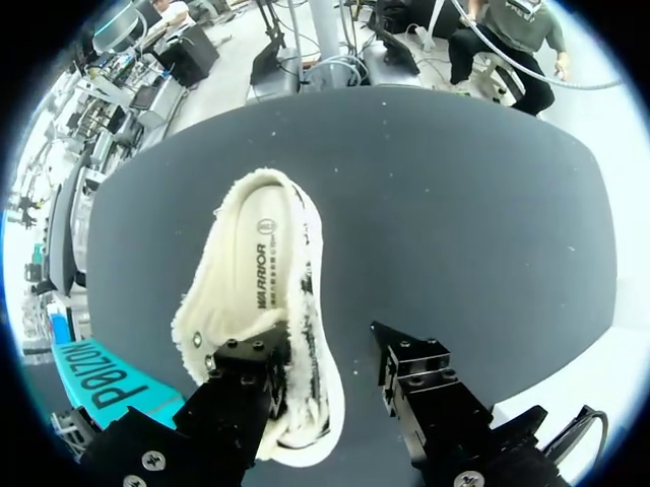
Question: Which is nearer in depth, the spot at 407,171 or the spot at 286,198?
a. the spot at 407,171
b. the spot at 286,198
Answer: b

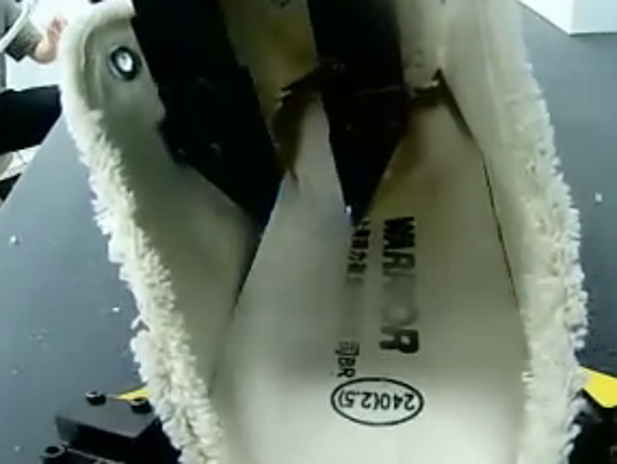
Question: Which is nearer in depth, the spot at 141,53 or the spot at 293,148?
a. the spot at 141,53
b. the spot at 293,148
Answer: a

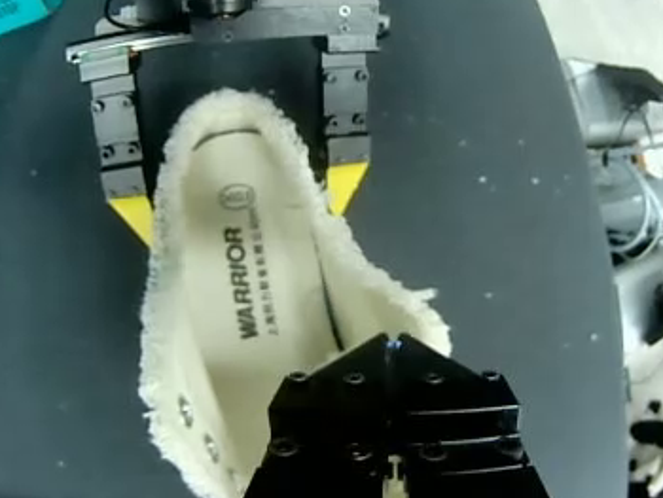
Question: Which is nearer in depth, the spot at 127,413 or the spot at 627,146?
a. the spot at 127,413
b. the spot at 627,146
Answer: a

